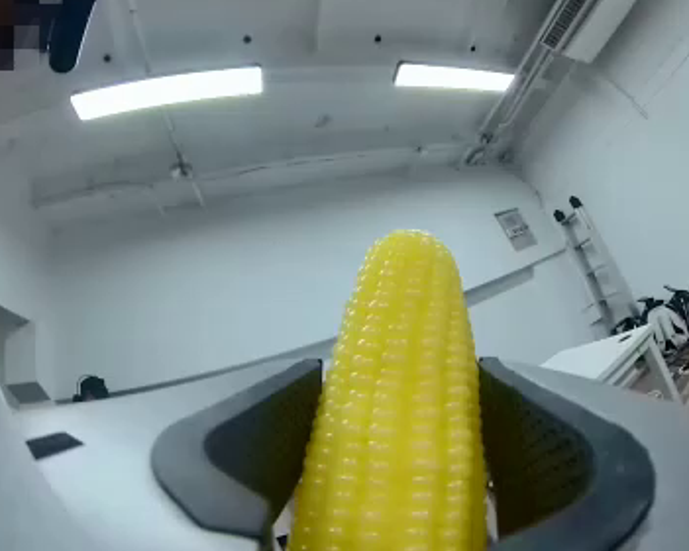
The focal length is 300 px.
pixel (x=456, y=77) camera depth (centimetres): 189.9
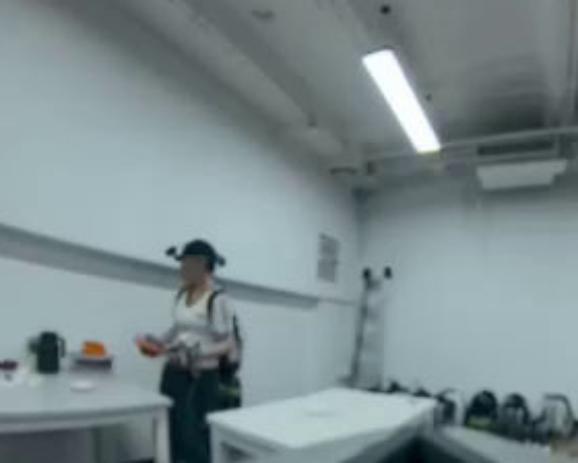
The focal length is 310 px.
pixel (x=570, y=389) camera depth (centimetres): 209.6
